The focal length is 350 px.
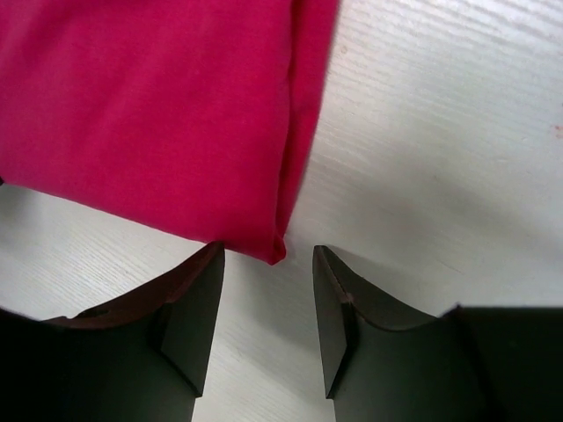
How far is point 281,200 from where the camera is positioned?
14.9cm

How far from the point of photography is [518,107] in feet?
0.360

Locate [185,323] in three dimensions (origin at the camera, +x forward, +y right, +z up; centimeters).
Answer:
(9.5, -2.7, -3.0)

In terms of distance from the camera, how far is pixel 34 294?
25.8 centimetres

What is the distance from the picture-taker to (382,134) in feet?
0.421

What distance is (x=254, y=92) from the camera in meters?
0.129

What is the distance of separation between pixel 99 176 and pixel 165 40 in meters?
0.073

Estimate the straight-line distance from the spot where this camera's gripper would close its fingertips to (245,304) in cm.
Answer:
4.4

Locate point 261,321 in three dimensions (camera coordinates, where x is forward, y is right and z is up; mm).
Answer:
(179, -10, -55)

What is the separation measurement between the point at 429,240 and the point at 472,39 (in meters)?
0.071

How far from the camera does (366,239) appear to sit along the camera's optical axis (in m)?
0.143

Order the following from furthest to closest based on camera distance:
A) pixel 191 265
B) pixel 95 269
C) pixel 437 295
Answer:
pixel 95 269 > pixel 437 295 > pixel 191 265

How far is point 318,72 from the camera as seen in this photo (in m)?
0.127

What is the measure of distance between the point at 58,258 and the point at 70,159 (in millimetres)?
98

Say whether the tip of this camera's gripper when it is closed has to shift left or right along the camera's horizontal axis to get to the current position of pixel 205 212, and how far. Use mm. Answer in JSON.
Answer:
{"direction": "left", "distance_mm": 27}

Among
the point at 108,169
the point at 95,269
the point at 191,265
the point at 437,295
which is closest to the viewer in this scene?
the point at 191,265

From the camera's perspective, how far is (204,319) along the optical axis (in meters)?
0.119

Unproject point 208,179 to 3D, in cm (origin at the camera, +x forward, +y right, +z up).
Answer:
(14.8, -3.2, 1.6)

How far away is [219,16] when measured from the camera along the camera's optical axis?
4.80 inches

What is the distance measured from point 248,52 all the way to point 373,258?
0.095m

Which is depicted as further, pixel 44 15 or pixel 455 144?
pixel 44 15

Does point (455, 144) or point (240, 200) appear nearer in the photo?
point (455, 144)

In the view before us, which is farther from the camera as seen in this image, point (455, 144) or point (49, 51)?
point (49, 51)

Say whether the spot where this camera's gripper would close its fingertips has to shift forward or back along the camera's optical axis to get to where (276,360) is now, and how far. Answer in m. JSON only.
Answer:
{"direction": "forward", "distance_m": 0.034}

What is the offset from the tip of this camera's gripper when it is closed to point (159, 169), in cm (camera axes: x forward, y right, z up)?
(0.6, -4.9, 3.8)
